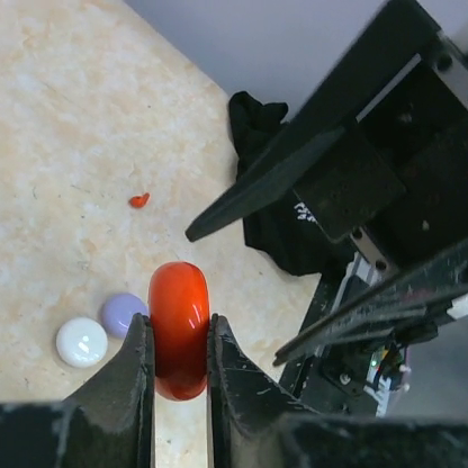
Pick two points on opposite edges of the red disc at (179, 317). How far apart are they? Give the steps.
True span ≈ 4.5 cm
Edge pixels: (175, 262), (187, 399)
Span in pixels = sqrt((187 - 175)^2 + (399 - 262)^2) = 138 px
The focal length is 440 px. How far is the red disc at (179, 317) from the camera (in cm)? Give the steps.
Depth = focal length * true span / span in pixels = 440 * 4.5 / 138 = 14.3 cm
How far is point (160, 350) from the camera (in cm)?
13.6
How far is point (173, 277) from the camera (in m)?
0.144
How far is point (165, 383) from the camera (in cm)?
14.0
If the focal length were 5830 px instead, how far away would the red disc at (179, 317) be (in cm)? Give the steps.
Depth = focal length * true span / span in pixels = 5830 * 4.5 / 138 = 190.1 cm
